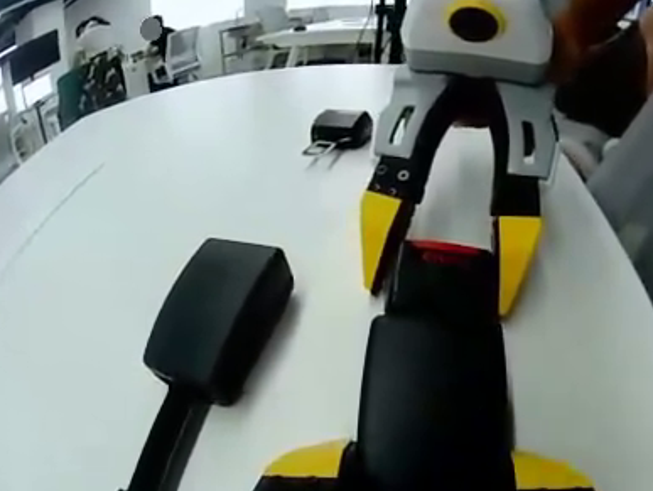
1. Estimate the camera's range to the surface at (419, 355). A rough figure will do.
110 millimetres.
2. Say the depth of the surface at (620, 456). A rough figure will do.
86 millimetres.
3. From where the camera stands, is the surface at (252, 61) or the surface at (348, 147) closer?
The surface at (348, 147).
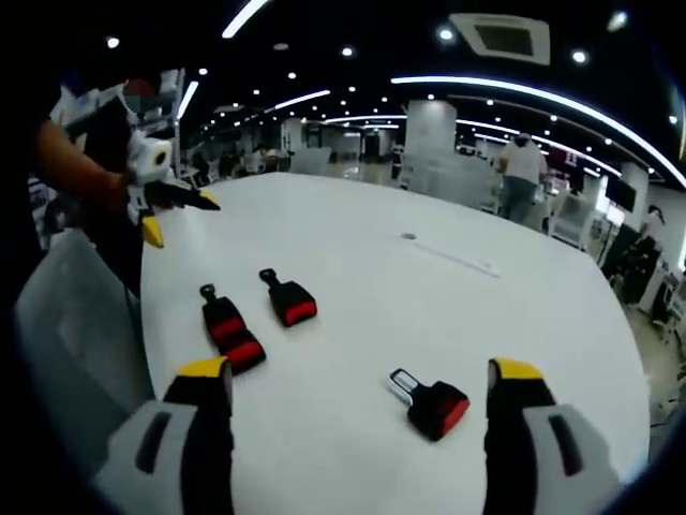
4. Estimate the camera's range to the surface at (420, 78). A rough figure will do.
3368 millimetres.
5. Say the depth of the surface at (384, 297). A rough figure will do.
348 millimetres.
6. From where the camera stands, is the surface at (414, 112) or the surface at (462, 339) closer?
The surface at (462, 339).
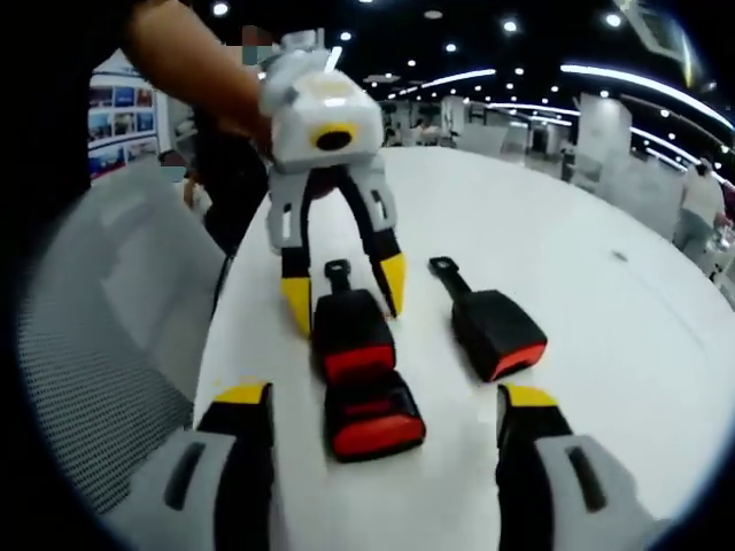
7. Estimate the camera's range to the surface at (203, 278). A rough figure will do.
236 millimetres.
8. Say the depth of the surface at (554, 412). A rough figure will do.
89 millimetres.
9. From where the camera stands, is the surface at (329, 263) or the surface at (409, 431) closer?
The surface at (409, 431).
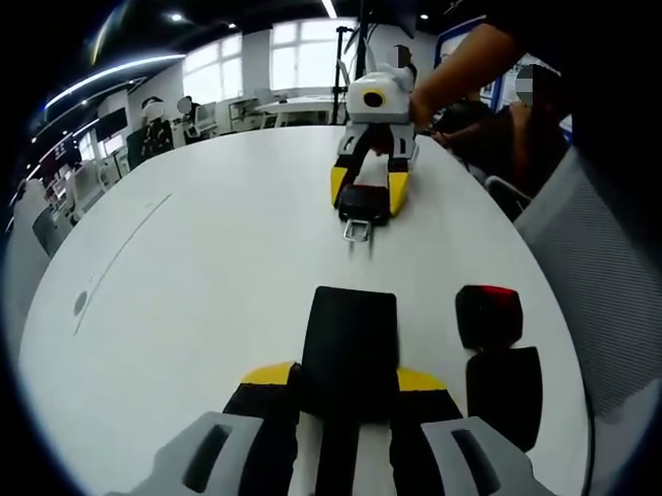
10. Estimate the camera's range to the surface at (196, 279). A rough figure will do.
171 millimetres.
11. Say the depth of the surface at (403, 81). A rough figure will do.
183 millimetres.
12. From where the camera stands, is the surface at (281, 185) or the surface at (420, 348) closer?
The surface at (420, 348).
